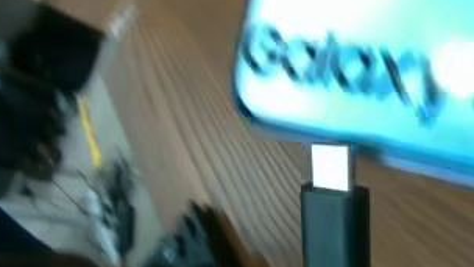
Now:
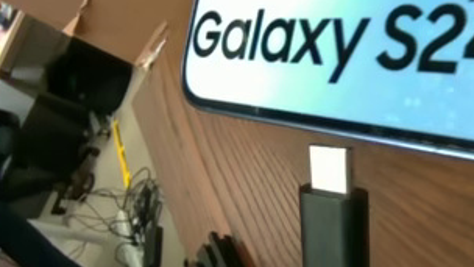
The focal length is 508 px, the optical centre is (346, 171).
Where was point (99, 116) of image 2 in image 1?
[65, 92]
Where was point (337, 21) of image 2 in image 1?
moved
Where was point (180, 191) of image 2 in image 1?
[154, 161]
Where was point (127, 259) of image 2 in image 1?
[97, 239]
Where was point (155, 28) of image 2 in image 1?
out of view
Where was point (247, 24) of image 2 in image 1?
moved
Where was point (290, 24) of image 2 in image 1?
moved
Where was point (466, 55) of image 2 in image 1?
moved
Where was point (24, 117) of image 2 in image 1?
out of view
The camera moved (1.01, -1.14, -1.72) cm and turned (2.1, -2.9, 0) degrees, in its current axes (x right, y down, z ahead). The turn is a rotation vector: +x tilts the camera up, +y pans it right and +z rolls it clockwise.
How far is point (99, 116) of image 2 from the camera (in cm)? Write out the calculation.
Match in image 1: (65, 92)
Lens distortion: small
Corrected for the turn = (65, 92) rotated by (-2.1, 2.9, 0) degrees = (99, 113)
Disparity in y = 113 − 116 = -3 px, too small to triangulate
Estimated depth ≈ 339.1 cm
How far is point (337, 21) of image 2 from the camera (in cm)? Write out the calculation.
Match in image 1: it moved, so can't triangulate
Estimated depth ≈ 7.2 cm
